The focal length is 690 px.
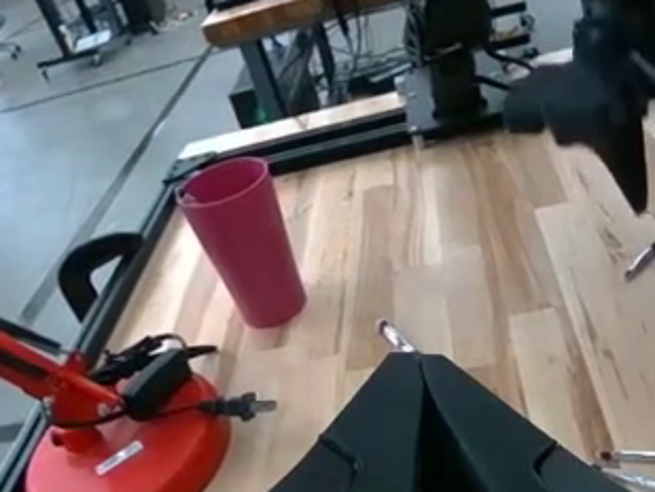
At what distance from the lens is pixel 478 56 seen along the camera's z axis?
0.92 meters

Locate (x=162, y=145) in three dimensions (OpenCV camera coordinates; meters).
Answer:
(-0.851, -0.517, 3.623)

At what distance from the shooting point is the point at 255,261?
21.95 inches

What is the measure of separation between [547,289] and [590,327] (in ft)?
0.18

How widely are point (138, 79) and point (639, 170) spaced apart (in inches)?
188.45

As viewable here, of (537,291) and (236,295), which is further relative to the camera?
(236,295)

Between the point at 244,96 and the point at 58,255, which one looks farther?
the point at 58,255

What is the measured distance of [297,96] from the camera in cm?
225.1

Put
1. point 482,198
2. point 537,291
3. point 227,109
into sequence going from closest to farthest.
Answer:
1. point 537,291
2. point 482,198
3. point 227,109

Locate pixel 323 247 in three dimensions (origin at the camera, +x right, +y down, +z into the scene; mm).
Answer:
(-4, 2, 680)

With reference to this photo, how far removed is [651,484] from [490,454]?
34.7 cm

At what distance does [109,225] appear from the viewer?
9.771 ft

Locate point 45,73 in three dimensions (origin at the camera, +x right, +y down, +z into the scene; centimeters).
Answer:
(-217.2, -132.8, 545.3)

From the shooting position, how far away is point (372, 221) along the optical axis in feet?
2.27

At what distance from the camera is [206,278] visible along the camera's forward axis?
27.34 inches

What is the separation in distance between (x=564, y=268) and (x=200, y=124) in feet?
11.01

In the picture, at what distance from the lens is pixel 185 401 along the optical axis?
1.627ft

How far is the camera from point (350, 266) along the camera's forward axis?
25.04 inches

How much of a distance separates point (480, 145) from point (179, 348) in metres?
0.42

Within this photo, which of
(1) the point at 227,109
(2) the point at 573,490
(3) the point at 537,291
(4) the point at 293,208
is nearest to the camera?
(2) the point at 573,490

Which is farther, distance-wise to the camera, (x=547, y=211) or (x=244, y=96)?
(x=244, y=96)

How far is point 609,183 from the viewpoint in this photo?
62.1 centimetres

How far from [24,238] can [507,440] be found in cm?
335.0
